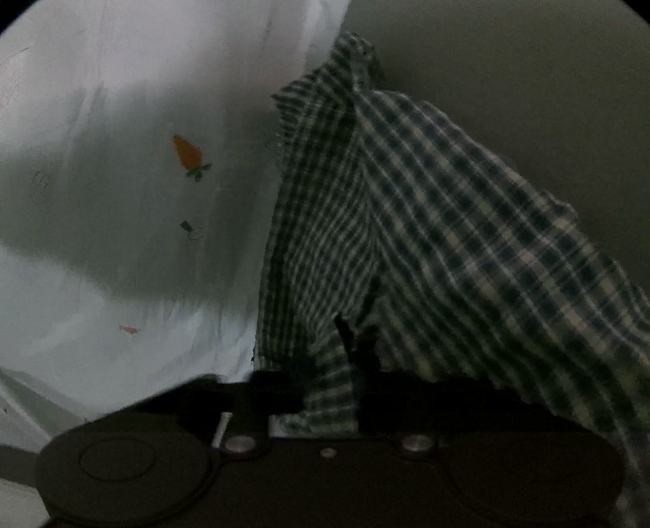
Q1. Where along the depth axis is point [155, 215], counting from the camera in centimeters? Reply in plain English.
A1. Looks like 34.0 cm.

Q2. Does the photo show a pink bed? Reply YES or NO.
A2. NO

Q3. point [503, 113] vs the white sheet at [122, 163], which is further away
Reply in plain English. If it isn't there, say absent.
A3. The white sheet at [122, 163] is the farther one.

